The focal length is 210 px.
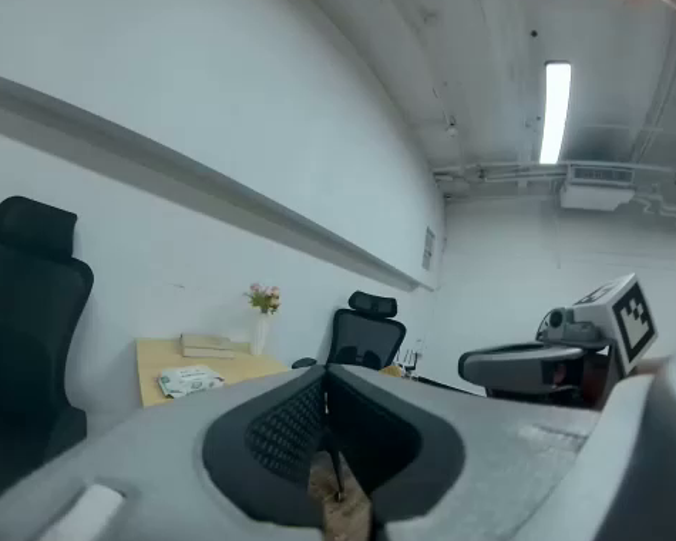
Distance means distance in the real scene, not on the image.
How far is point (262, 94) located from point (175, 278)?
970 mm

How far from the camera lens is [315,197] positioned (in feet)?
3.909

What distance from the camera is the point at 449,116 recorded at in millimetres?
1789

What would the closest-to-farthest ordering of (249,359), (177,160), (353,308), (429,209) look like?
(177,160), (249,359), (353,308), (429,209)

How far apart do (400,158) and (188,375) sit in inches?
94.95

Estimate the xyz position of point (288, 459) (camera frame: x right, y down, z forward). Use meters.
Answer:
(-0.019, 0.074, 0.068)

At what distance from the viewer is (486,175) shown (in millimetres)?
2449

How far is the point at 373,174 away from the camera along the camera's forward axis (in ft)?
5.469

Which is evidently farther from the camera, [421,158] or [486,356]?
[421,158]

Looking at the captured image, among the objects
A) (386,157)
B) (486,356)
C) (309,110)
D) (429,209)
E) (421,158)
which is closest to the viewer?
(486,356)

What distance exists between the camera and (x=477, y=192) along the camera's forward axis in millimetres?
3345

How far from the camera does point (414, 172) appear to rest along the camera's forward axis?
94.62 inches

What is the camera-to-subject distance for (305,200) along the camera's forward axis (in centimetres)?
113.7

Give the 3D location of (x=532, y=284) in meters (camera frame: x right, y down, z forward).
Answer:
(3.004, 0.235, 2.663)

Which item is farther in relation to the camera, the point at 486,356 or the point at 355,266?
the point at 355,266

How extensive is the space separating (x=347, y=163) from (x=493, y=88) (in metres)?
1.884

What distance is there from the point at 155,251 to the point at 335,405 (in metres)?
1.004

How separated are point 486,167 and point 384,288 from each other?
2.263 metres

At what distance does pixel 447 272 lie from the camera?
3.511 m

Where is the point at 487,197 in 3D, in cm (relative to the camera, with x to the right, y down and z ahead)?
(270.6, -130.2, 331.3)

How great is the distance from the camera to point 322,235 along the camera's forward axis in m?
1.490

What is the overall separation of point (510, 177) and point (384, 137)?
2302 mm
